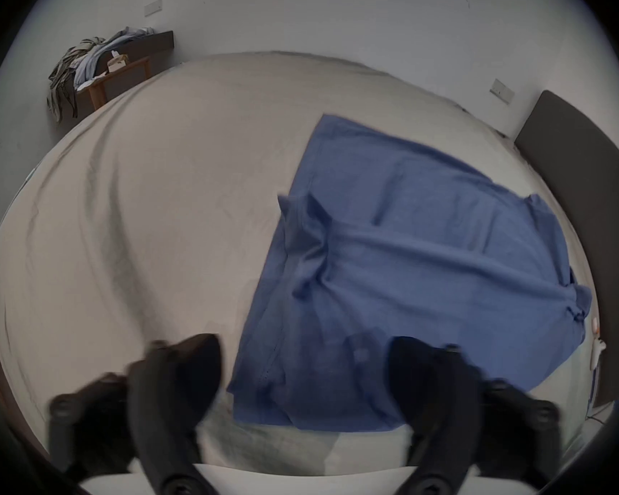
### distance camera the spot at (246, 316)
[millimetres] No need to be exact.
128 mm

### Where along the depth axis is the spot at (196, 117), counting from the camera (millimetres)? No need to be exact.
266 mm

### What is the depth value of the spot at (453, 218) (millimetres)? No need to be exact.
208 mm

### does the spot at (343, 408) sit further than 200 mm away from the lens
no

